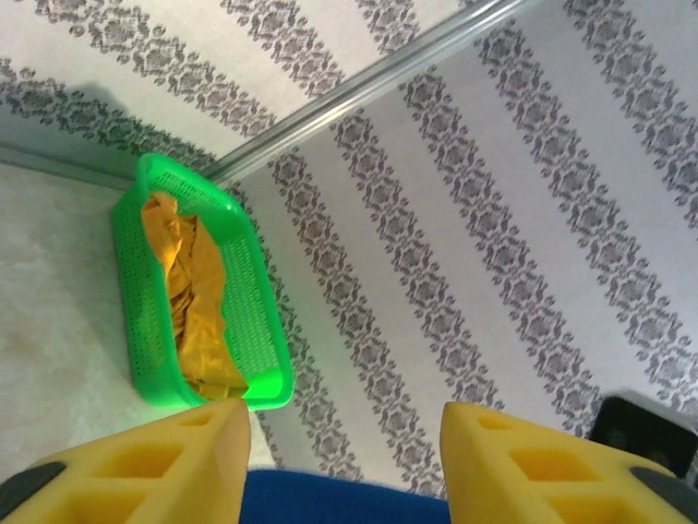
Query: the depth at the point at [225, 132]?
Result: The depth is 28.2 inches.
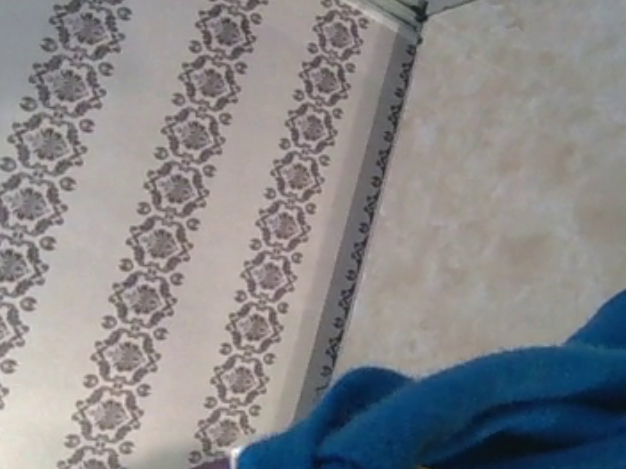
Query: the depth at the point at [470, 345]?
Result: The depth is 23.7 inches.
